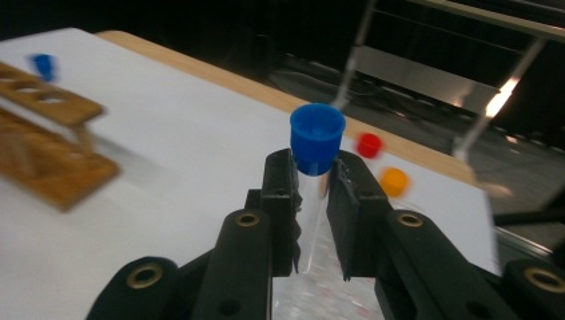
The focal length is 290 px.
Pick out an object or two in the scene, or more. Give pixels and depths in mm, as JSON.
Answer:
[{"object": "blue cap", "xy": [317, 133], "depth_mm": 76}]

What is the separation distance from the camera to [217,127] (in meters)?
0.413

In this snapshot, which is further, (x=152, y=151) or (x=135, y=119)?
(x=135, y=119)

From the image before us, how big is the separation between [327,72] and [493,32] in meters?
1.034

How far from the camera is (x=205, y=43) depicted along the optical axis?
157.2 cm

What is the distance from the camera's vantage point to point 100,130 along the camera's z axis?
0.367 m

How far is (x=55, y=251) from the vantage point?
242 millimetres

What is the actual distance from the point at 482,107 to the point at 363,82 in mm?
854

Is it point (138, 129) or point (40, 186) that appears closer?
point (40, 186)

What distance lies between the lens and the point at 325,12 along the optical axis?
6.625 feet

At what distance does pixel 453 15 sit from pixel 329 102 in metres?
0.838

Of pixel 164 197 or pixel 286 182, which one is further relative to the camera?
pixel 164 197

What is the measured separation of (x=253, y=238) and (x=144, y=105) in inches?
16.72

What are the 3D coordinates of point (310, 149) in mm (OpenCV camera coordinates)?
(7, -3, 75)

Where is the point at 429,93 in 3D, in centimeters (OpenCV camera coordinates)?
(81.3, -37.0, 159.6)

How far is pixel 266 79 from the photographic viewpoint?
1914 millimetres

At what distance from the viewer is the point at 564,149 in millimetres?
1803

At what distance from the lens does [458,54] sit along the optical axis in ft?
5.666
